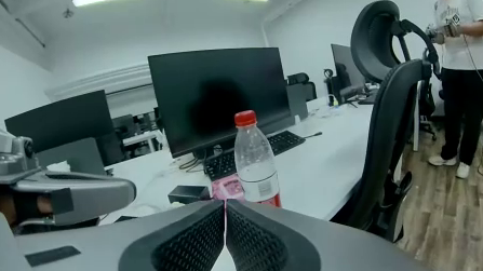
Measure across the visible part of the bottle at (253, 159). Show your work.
Real size ≈ 5.9 cm
Edges: (235, 162), (273, 157)
Apparent size = √((273 − 235)² + (162 − 157)²) = 38 px
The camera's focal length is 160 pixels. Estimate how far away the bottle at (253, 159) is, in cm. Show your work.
Depth = focal length × real size ÷ apparent size = 160 × 5.9 ÷ 38 = 24.8 cm
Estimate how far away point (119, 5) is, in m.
2.389
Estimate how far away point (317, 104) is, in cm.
147.6
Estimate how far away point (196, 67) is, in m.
0.568
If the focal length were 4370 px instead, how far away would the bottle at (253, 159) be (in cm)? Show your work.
Depth = focal length × real size ÷ apparent size = 4370 × 5.9 ÷ 38 = 678.5 cm
